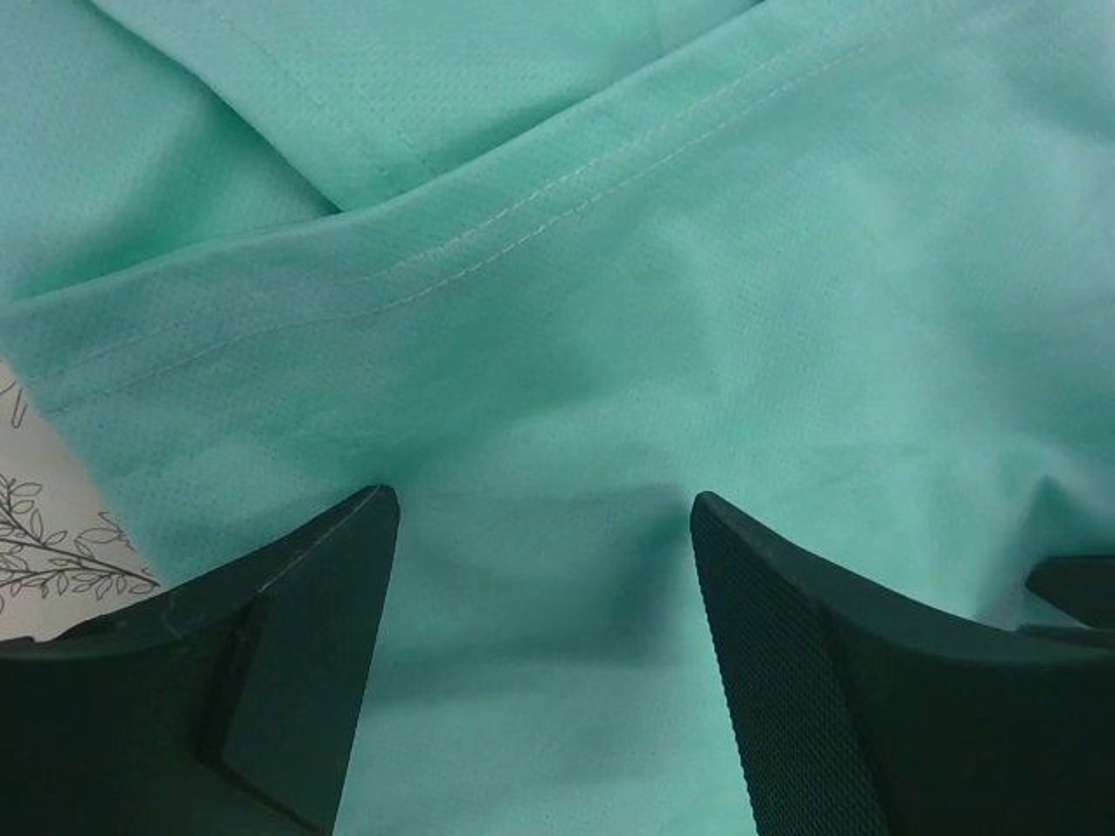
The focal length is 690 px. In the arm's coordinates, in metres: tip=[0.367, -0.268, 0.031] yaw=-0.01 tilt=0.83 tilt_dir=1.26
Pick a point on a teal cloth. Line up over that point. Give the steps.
Teal cloth: pixel (554, 270)
Where the gripper would land: (537, 506)
Offset right in the picture ≈ 0.002 m
Offset up in the picture ≈ 0.051 m
Picture right, in the arm's axes = (cos(yaw), sin(yaw)) = (cos(-0.01), sin(-0.01)) = (1.000, -0.010)
Picture up, in the arm's axes = (-sin(yaw), cos(yaw)) = (0.010, 1.000)
Move = offset right × picture right + offset up × picture up = 0.002 × (1.000, -0.010) + 0.051 × (0.010, 1.000) = (0.003, 0.051) m
Target = tip + move = (0.367, -0.268) + (0.003, 0.051) = (0.370, -0.217) m
Length of the move = √(0.003² + 0.051²) = 0.051 m
Already lined up (within 0.02 m)? 0.051 ≥ 0.02, so no
